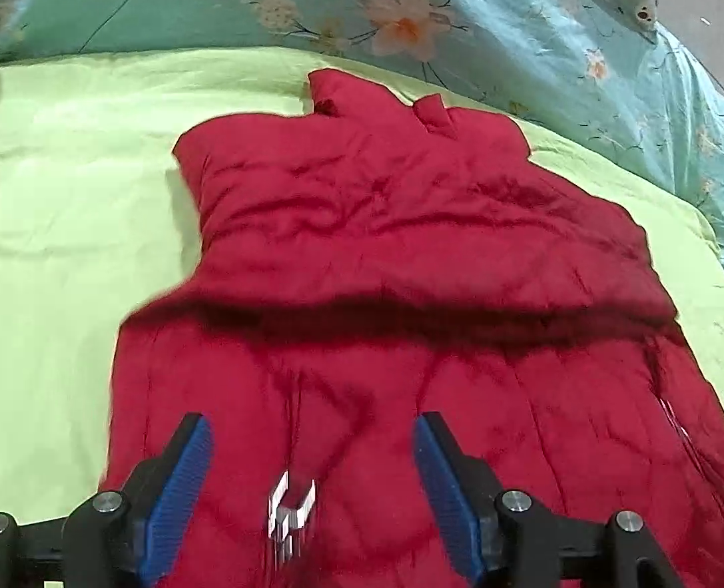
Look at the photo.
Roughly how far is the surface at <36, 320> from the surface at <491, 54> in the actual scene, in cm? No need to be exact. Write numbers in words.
Fifty-five centimetres

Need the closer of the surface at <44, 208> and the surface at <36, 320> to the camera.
The surface at <36, 320>

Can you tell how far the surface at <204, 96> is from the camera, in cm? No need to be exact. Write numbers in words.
Thirty-seven centimetres

